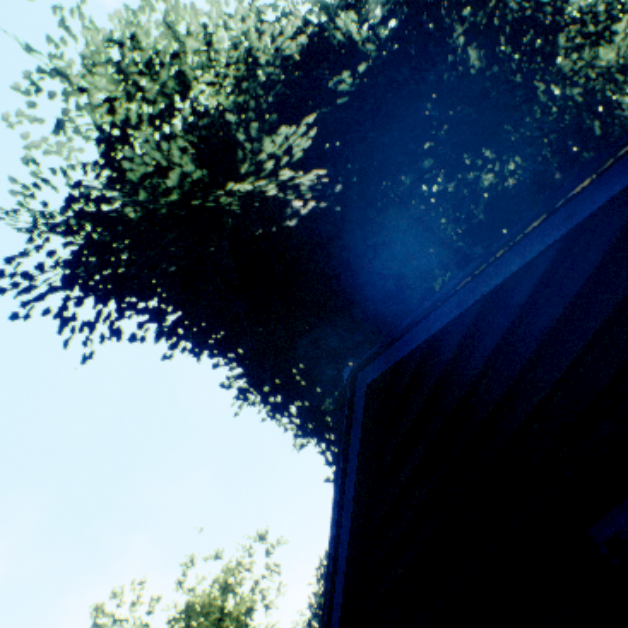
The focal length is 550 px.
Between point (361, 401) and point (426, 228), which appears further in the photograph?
point (426, 228)

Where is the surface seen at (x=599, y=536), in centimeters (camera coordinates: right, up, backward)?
(213, -165, -385)

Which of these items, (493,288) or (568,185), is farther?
(493,288)

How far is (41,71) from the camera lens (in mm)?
19361

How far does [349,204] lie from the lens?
18.0m

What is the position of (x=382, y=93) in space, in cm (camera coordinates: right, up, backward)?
(209, 652, -1610)

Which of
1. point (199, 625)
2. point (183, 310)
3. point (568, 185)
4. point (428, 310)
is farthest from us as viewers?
point (199, 625)

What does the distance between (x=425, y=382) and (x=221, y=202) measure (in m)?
9.64

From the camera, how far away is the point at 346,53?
1770 cm

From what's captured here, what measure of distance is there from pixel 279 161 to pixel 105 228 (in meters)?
5.88

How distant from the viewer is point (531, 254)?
3.26 meters

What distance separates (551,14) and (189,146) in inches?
422

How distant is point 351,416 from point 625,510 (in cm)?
243

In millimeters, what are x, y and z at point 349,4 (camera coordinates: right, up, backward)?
(1254, 10080, -17897)

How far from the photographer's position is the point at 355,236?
51.0 feet

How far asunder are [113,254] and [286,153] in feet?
20.4

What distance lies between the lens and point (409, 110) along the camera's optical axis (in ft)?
49.9

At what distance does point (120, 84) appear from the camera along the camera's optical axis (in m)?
18.6

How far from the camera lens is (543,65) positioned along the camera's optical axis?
15.6 m

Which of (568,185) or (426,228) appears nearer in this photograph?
(568,185)

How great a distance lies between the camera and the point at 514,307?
4055 mm

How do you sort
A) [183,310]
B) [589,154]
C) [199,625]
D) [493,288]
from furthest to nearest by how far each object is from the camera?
[199,625] → [589,154] → [183,310] → [493,288]

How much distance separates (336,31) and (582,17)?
6838 mm
